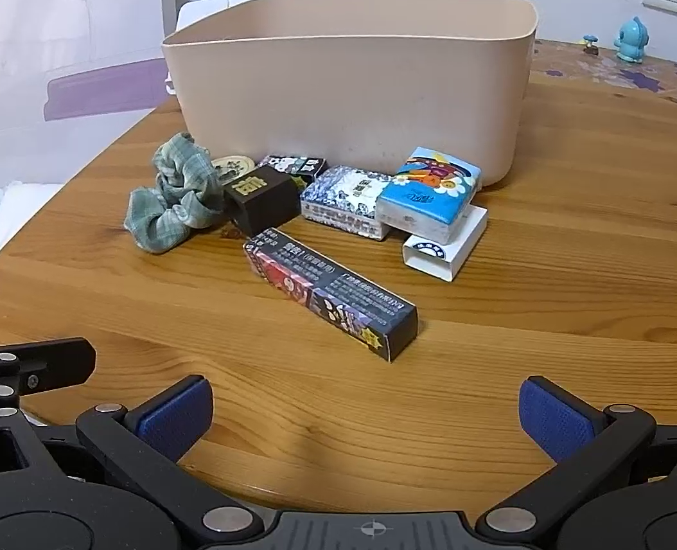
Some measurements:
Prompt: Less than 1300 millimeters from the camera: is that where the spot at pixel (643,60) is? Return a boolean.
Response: true

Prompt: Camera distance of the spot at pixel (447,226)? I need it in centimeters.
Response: 27.0

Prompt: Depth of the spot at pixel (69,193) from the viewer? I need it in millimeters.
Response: 431

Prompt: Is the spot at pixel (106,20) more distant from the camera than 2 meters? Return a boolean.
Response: false

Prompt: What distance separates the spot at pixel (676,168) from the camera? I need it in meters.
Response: 0.354

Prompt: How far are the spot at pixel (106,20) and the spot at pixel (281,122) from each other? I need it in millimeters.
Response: 670

